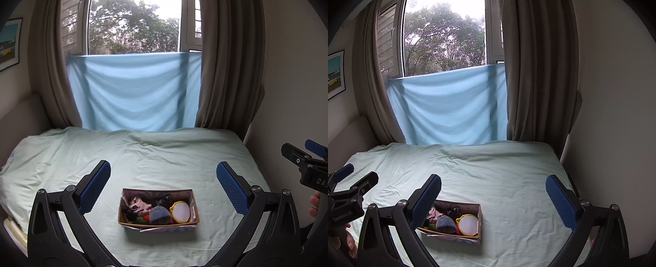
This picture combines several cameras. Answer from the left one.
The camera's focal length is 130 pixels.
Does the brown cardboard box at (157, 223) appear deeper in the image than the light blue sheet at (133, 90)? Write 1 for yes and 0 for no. 0
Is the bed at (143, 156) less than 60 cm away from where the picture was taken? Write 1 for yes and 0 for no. 0
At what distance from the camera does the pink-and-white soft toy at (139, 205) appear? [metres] 0.486 m
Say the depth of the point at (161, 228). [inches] 15.5 in
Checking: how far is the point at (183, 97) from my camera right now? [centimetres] 111.0 cm
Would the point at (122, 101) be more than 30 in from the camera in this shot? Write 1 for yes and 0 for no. 1
